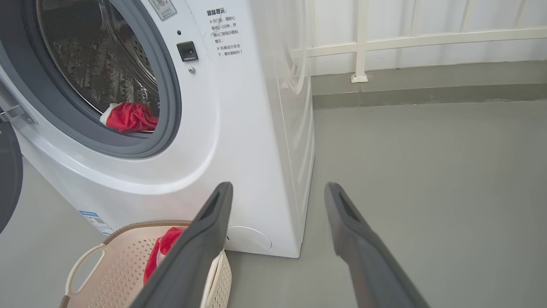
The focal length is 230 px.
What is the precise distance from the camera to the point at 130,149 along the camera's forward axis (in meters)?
0.40

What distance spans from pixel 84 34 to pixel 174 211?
0.43 m

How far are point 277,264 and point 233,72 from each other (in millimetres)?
406

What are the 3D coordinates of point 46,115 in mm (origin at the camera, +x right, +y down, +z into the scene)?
(-405, -70, 391)

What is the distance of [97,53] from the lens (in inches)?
20.58

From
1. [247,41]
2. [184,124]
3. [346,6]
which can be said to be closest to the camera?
[247,41]

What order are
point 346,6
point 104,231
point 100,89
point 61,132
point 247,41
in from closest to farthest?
1. point 247,41
2. point 61,132
3. point 100,89
4. point 104,231
5. point 346,6

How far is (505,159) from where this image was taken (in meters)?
0.59

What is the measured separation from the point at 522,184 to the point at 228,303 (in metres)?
0.71

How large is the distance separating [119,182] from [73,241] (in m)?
0.39

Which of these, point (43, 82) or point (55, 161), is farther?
point (55, 161)

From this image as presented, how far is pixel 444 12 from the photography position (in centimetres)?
78.3

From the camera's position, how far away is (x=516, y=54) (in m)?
0.84

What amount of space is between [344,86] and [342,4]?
11.39 inches

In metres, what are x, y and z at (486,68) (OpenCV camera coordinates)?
(0.832, -0.335, 0.866)

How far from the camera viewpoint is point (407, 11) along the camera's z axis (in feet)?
2.62

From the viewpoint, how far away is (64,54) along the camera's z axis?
42.4 centimetres

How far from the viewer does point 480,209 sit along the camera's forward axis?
49.7 centimetres

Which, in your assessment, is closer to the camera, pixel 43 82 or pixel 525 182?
pixel 43 82

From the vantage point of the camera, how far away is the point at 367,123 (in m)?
0.83

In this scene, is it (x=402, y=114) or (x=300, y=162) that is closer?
(x=300, y=162)

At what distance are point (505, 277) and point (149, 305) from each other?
0.58 m

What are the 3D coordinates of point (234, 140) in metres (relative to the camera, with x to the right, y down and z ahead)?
(-0.052, -0.019, 0.313)
